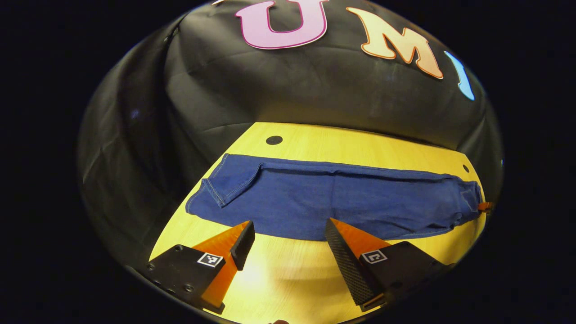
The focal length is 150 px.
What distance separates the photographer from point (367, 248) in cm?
7.8

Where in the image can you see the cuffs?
(216,191)
